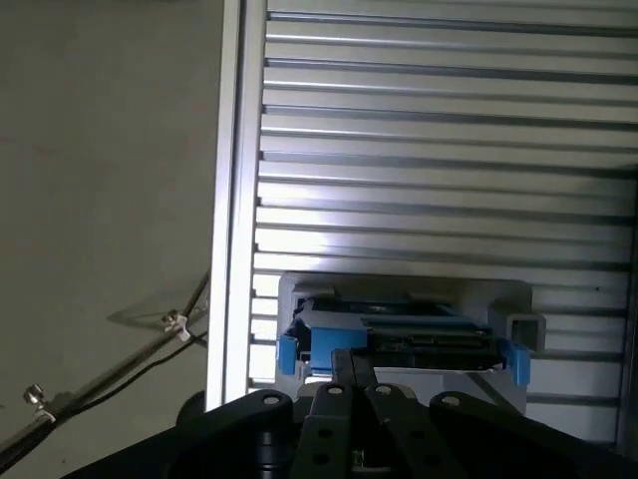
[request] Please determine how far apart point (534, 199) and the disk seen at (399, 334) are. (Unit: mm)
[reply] 232
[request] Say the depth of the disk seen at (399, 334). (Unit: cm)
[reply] 19.7
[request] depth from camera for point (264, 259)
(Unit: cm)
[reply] 34.9
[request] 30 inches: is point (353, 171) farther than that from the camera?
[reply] No
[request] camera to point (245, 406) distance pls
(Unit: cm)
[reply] 10.3
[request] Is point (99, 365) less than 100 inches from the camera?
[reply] Yes
